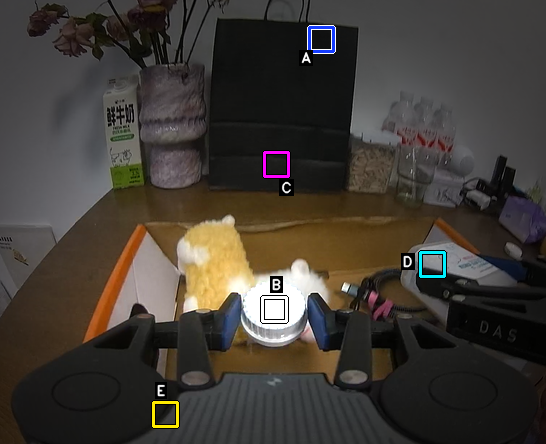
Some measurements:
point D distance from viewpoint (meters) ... 0.173
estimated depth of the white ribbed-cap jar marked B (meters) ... 0.138
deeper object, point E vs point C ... point C
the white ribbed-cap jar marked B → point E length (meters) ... 0.099
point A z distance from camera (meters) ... 0.385
